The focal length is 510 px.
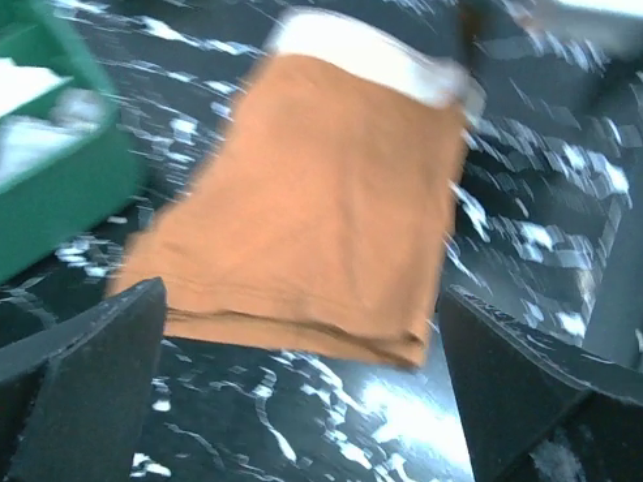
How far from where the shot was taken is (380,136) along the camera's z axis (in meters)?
0.335

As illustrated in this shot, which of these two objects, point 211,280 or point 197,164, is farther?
point 197,164

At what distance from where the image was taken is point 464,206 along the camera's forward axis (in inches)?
12.97

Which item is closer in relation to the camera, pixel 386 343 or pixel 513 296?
pixel 386 343

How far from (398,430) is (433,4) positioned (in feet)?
1.057

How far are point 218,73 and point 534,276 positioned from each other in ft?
0.874

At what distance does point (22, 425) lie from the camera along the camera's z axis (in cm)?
7.5

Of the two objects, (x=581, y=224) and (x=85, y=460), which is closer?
(x=85, y=460)

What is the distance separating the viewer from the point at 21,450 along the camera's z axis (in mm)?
75

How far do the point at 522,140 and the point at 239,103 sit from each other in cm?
19.4

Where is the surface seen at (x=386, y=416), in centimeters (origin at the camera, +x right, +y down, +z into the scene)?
(3.5, 9.6, 27.9)

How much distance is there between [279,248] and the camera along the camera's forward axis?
0.960 ft

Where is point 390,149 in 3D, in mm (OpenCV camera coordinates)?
(45, -60, 333)

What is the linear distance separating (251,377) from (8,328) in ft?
0.510

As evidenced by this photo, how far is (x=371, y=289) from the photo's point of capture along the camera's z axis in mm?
286

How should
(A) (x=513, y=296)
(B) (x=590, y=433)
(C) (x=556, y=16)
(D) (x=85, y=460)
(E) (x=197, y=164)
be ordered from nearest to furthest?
1. (B) (x=590, y=433)
2. (D) (x=85, y=460)
3. (C) (x=556, y=16)
4. (A) (x=513, y=296)
5. (E) (x=197, y=164)

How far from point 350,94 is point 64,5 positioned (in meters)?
0.273

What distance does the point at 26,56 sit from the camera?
0.328m

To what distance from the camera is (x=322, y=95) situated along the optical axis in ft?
1.113

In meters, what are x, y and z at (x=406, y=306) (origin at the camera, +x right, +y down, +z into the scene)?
(0.047, 0.036, 0.283)

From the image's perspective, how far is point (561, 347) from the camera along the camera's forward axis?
0.101 meters

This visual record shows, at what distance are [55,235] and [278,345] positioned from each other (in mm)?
153

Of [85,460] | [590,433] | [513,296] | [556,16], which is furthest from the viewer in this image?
[513,296]
